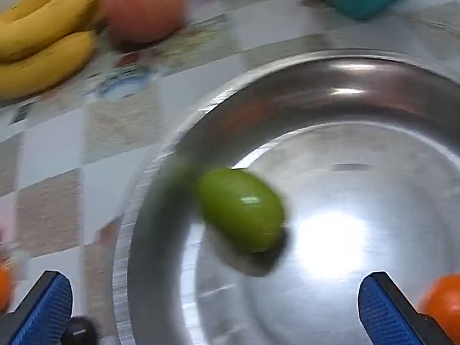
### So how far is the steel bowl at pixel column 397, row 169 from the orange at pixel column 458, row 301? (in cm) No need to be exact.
Approximately 9 cm

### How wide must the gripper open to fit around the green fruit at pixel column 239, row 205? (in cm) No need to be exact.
Approximately 3 cm

